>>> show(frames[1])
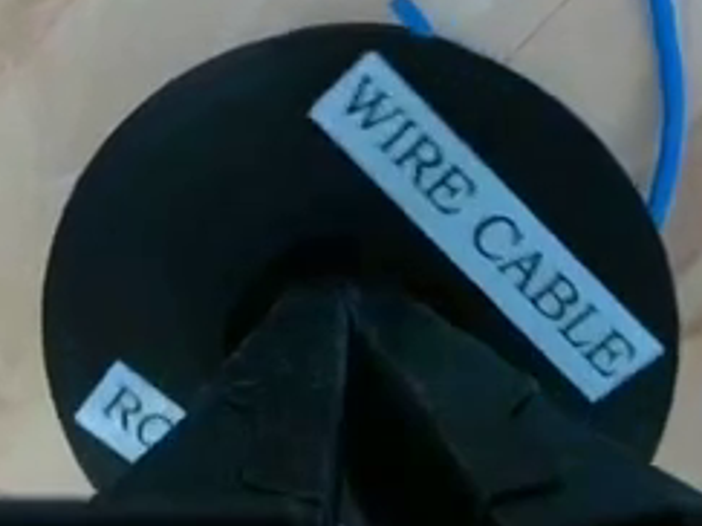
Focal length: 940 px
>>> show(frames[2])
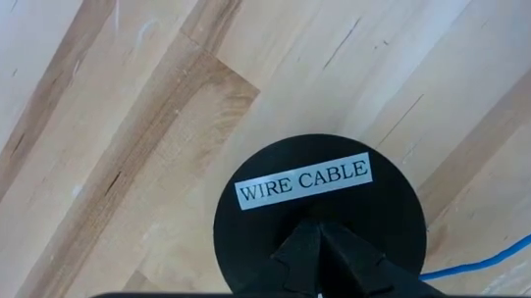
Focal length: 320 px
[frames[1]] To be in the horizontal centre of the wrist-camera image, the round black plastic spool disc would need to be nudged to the right.
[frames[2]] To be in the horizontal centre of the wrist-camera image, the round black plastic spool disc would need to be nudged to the left.
